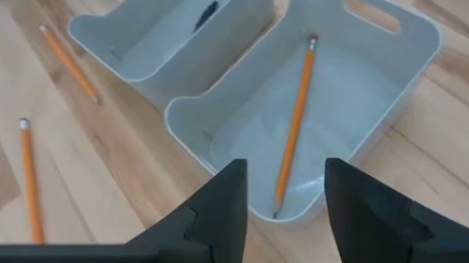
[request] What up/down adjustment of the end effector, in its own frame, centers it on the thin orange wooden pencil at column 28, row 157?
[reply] down: 128 mm
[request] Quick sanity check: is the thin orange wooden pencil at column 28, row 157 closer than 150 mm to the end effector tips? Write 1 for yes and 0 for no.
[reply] 0
